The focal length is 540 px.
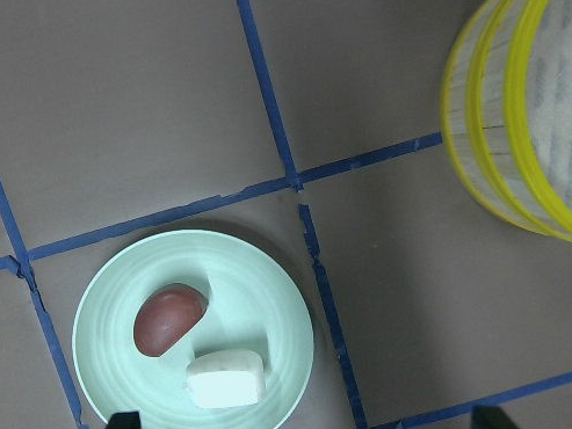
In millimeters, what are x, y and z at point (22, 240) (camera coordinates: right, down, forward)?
(-225, 22, 449)

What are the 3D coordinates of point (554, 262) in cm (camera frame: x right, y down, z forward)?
(23.4, 4.2, 47.7)

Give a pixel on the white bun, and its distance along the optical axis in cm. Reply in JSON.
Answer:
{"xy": [225, 378], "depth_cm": 42.5}

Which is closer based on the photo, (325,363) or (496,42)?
(496,42)

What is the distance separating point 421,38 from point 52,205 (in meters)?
0.337

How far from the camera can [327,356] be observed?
47.6 centimetres

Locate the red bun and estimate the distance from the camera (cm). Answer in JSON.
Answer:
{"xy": [169, 319], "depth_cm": 42.0}

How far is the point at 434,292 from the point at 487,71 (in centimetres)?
19.6

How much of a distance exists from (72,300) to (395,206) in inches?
11.45

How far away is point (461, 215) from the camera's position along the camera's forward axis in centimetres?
46.7

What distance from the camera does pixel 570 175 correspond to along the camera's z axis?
0.362 meters

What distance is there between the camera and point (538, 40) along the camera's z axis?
352 millimetres

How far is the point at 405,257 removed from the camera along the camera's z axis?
0.469m

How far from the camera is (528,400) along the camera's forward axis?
49.2 centimetres

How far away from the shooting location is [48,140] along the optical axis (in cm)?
44.0

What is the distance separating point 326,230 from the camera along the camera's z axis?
462mm

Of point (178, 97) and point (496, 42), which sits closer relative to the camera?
point (496, 42)

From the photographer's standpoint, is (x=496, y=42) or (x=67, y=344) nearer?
(x=496, y=42)

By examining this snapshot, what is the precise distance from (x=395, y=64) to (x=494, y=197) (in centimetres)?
13.5
